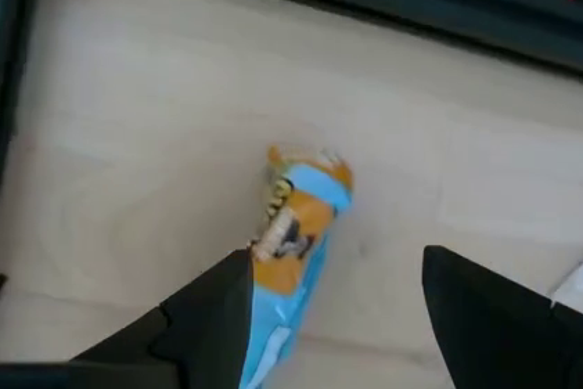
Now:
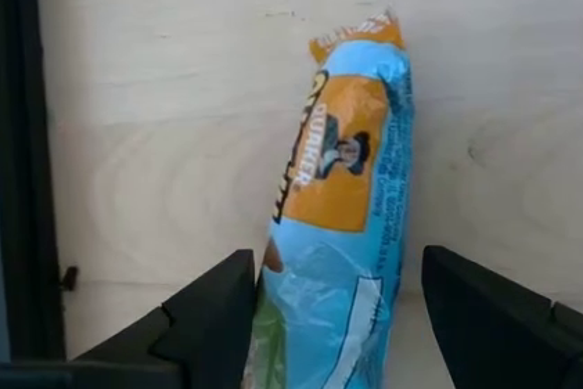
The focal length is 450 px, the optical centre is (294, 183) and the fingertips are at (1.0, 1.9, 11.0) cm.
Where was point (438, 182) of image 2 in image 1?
[335, 266]
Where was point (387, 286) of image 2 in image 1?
[293, 332]
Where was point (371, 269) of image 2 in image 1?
[288, 320]
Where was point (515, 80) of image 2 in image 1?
[394, 210]
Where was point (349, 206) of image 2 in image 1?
[289, 278]
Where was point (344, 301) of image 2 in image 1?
[264, 340]
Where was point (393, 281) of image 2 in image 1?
[297, 330]
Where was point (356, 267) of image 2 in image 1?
[282, 318]
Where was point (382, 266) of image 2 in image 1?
[294, 319]
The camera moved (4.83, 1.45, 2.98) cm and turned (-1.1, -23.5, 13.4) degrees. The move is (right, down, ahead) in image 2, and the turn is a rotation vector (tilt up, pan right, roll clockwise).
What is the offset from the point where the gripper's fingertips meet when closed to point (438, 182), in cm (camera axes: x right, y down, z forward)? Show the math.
Match in image 1: (335, 266)
Lens distortion: small
Without the rotation = (335, 266) rotated by (1.1, 23.5, -13.4) degrees = (559, 231)
Parallax in x = 559 − 438 = 121 px
Pixels from centre = 559 − 294 = 265 px
Depth = (focal length × move right − pixels from centre × move ahead) ÷ parallax = (450 × 4.83 − 265 × 2.98) ÷ 121 = (2173.5 − 789.7) ÷ 121 = 1383.8 ÷ 121 = 11.4 cm
Right of the camera = (x − centre x) × depth ÷ focal length = (438 − 294) × 11.4 ÷ 450 = 3.6 cm
Down from the camera = (y − centre y) × depth ÷ focal length = (182 − 183) × 11.4 ÷ 450 = 0.0 cm
From the fingertips = (right, down, depth) − fingertips = (3.6, 0.0, 11.4) − (1.0, 1.9, 11.0) = (2.6, -1.9, 0.4) cm
Between the fingers? maybe
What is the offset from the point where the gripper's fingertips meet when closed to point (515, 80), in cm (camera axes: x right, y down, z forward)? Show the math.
Match in image 1: (394, 210)
Lens distortion: small
Without the rotation = (394, 210) rotated by (1.1, 23.5, -13.4) degrees = (623, 152)
Parallax in x = 623 − 515 = 108 px
Pixels from centre = 623 − 294 = 329 px
Depth = (focal length × move right − pixels from centre × move ahead) ÷ parallax = (450 × 4.83 − 329 × 2.98) ÷ 108 = (2173.5 − 980.42) ÷ 108 = 1193.08 ÷ 108 = 11.0 cm
Right of the camera = (x − centre x) × depth ÷ focal length = (515 − 294) × 11.0 ÷ 450 = 5.4 cm
Down from the camera = (y − centre y) × depth ÷ focal length = (80 − 183) × 11.0 ÷ 450 = -2.5 cm
From the fingertips = (right, down, depth) − fingertips = (5.4, -2.5, 11.0) − (1.0, 1.9, 11.0) = (4.4, -4.4, 0.0) cm
Between the fingers? no
